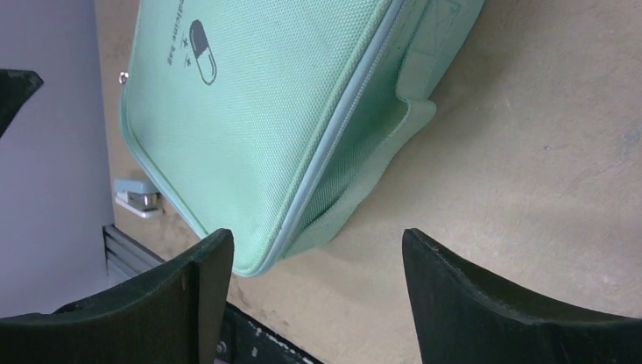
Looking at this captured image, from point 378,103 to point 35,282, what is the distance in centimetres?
68.8

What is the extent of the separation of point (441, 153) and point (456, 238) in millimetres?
56

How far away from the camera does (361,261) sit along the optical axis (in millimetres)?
307

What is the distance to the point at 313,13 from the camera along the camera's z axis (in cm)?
17.8

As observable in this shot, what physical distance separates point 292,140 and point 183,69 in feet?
0.353

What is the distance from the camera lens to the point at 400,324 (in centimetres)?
29.0

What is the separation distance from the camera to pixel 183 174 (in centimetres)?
28.3

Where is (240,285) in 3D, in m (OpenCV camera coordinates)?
(-0.092, 0.118, 0.427)

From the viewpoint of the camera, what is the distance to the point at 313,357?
1.192ft

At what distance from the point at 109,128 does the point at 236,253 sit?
0.484 m

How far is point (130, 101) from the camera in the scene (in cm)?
32.9

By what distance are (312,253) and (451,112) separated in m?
0.173

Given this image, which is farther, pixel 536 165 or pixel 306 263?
pixel 306 263

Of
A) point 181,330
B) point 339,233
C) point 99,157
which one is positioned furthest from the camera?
point 99,157

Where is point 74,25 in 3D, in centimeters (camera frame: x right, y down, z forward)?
(-38.1, -24.1, 59.3)

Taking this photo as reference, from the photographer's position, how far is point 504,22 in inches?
8.48

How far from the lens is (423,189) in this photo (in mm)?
262

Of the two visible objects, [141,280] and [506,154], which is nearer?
[141,280]

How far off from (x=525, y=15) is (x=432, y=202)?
0.121 meters

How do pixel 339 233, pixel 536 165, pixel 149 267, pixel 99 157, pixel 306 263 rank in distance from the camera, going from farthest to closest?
pixel 99 157
pixel 149 267
pixel 306 263
pixel 339 233
pixel 536 165

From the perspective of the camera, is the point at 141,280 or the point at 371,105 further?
the point at 371,105

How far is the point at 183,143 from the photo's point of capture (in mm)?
272

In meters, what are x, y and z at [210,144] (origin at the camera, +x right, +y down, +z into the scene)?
(-0.071, -0.024, 0.245)
